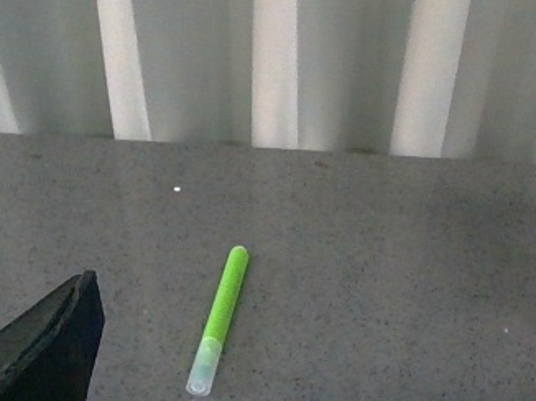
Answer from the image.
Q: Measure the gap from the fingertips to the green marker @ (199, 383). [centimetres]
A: 34.7
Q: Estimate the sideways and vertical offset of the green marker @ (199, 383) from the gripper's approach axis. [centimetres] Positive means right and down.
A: (-7.3, 26.2)
